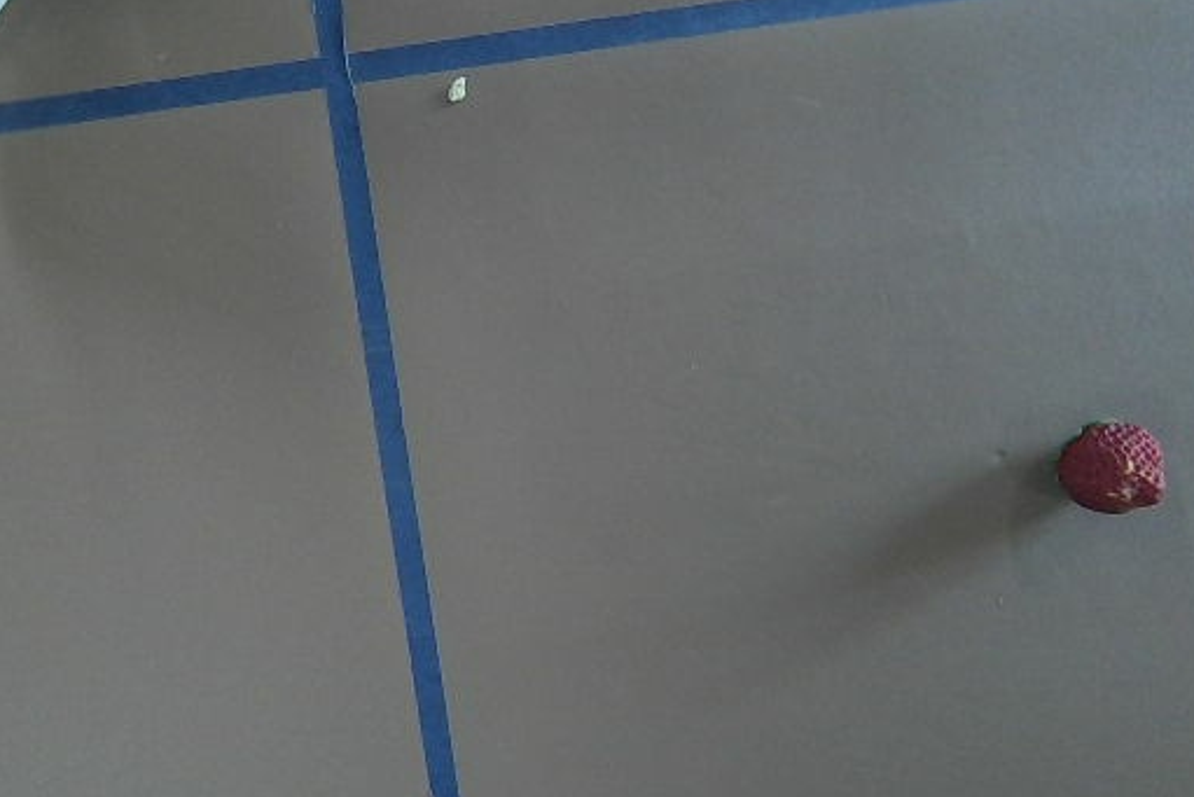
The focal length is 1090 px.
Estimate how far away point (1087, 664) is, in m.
0.379
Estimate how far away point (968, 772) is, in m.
0.382
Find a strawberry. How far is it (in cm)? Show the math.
Position in the image: (1111, 468)
Opposite edges: (1112, 424), (1112, 513)
Size in the image = 513 - 424 = 89 px
True size ≈ 2.9 cm
Distance from the camera = focal length × true size / size in the image = 1090 × 2.9 / 89 = 35.5 cm
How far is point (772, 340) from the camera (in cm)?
36.9
